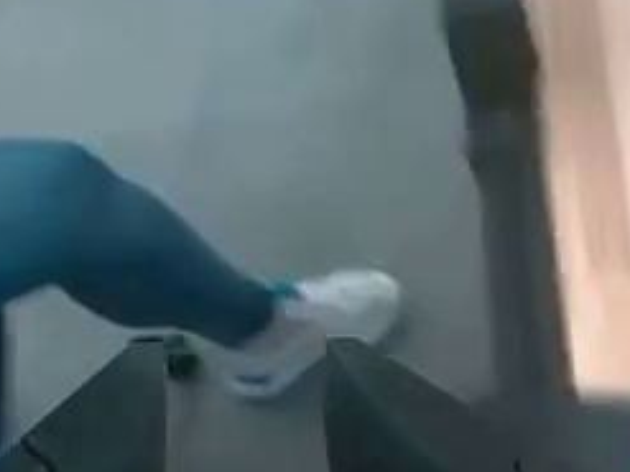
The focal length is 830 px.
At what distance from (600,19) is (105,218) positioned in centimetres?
48.0

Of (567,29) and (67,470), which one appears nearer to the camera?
(67,470)

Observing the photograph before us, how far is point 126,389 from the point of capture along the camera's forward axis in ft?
0.281

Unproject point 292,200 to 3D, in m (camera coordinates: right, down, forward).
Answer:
(-0.042, -0.058, 1.347)

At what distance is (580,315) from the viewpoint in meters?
0.263

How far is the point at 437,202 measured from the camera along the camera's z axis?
1.265 meters

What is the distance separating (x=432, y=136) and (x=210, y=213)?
375 millimetres

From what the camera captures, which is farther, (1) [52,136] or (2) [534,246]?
(1) [52,136]

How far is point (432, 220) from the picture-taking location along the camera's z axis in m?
1.253

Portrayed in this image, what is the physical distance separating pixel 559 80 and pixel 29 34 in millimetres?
1717

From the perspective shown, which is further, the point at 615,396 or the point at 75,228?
the point at 75,228

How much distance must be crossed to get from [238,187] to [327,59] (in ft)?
0.930

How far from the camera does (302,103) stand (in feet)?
4.733

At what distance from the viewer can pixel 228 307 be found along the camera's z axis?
88.1cm

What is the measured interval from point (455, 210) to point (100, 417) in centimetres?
119.4

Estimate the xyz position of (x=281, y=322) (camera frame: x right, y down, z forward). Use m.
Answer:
(-0.043, 0.104, 1.005)

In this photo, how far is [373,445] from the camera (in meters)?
0.089

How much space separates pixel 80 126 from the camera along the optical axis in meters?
1.594

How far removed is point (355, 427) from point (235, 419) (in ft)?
3.623

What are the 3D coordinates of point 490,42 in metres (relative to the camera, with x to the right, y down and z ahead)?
(0.054, -0.062, 0.275)

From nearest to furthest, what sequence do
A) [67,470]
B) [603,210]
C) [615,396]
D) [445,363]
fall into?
[67,470], [615,396], [603,210], [445,363]

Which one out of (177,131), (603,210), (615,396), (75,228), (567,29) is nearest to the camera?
(615,396)

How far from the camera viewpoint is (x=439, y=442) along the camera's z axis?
7.8 cm
